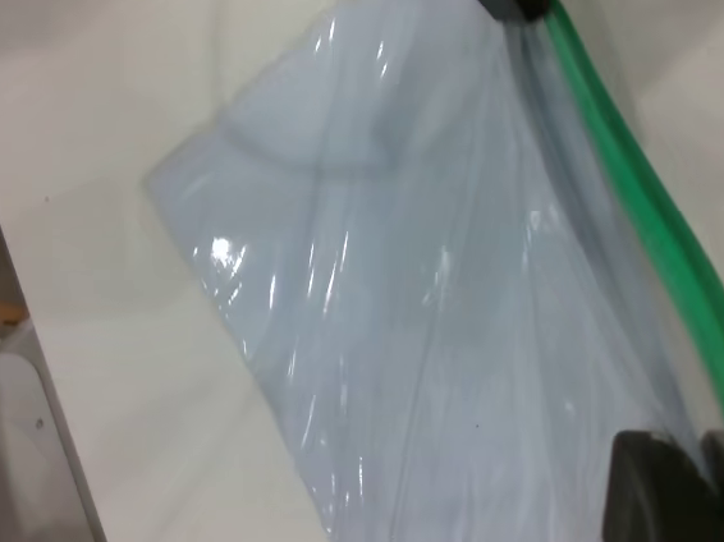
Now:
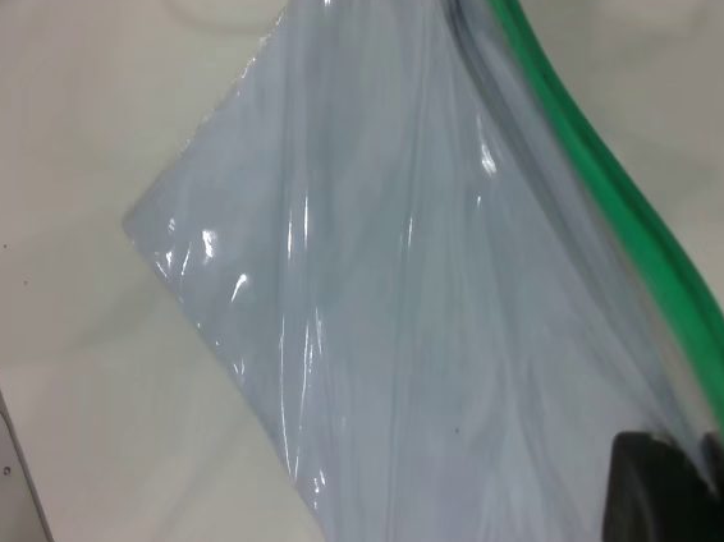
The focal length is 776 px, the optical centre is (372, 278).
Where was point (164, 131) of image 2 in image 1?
[210, 87]
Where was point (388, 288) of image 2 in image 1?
[443, 259]
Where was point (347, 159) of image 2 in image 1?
[403, 122]
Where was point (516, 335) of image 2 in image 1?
[580, 314]
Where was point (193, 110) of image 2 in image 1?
[241, 66]
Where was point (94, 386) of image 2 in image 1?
[135, 349]
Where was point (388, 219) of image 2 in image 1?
[445, 186]
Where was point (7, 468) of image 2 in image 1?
[39, 421]
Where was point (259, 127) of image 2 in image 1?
[310, 85]
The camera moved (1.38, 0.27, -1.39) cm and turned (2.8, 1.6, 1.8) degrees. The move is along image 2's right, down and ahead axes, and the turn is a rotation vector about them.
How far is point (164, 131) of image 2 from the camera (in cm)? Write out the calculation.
Same point in image 1: (210, 87)
Lens distortion: small
With the camera's turn undone = (210, 87) rotated by (-2.8, -1.6, -1.8) degrees = (184, 131)
Shift in x = 184 - 164 = 20 px
Pixels from centre = 184 - 372 = -188 px
Depth = (focal length * move right - pixels from centre * move ahead) / shift = (776 * 1.38 - (-188) * (-1.39)) / 20 = (1070.88 - 261.32) / 20 = 809.56 / 20 = 40.5 cm
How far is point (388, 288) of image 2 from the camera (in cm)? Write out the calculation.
Same point in image 1: (443, 259)
Lens distortion: small
With the camera's turn undone = (443, 259) rotated by (-2.8, -1.6, -1.8) degrees = (421, 295)
Shift in x = 421 - 388 = 33 px
Pixels from centre = 421 - 372 = 49 px
Depth = (focal length * move right - pixels from centre * move ahead) / shift = (776 * 1.38 - 49 * (-1.39)) / 33 = (1070.88 - (-68.11)) / 33 = 1138.99 / 33 = 34.5 cm
